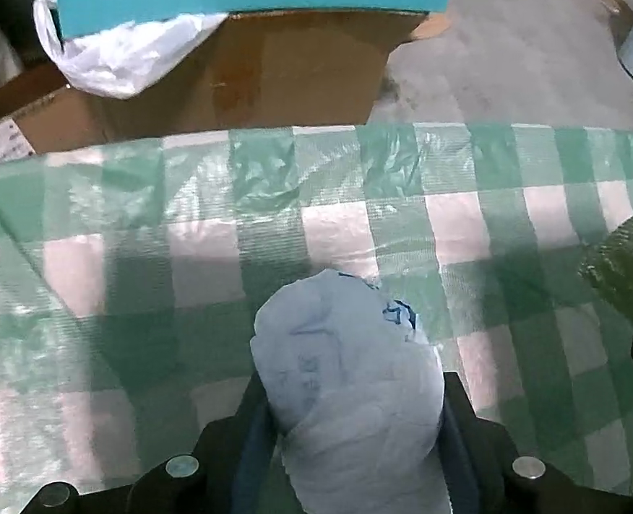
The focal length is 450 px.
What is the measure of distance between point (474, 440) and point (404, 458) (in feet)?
0.06

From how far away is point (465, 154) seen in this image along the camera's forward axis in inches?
8.36

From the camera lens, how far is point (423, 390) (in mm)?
98

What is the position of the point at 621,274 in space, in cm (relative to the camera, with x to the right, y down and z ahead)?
(10.0, 0.5, 12.1)

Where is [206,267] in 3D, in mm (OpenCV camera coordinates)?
(-47, 4, 183)

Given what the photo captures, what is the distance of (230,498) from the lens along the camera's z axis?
6.8 cm

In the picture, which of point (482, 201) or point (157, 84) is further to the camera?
point (157, 84)

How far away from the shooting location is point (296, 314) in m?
0.10

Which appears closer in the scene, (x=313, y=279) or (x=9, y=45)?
(x=313, y=279)

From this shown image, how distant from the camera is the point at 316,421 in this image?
93mm

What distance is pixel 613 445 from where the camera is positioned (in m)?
0.18

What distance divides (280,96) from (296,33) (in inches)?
3.69

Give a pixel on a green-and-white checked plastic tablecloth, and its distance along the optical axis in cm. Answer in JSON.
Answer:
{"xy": [370, 186], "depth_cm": 20.2}

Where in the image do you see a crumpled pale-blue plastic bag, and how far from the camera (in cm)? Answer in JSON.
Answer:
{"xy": [348, 395], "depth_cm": 9.3}

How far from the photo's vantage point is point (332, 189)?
0.20 meters

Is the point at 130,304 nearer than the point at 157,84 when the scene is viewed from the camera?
Yes

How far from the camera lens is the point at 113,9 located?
28.6cm

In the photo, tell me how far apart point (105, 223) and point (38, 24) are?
0.850 feet

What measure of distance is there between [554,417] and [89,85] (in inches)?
15.81
